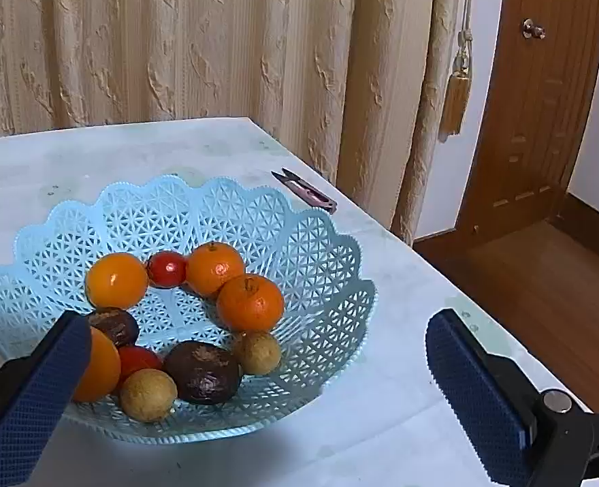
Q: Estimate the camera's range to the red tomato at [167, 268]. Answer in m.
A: 0.270m
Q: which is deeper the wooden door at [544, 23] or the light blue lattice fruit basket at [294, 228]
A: The wooden door
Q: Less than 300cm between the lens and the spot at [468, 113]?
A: Yes
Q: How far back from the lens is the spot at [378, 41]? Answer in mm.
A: 822mm
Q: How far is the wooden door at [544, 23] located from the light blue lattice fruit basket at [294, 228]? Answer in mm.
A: 1605mm
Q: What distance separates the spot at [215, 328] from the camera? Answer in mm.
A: 254mm
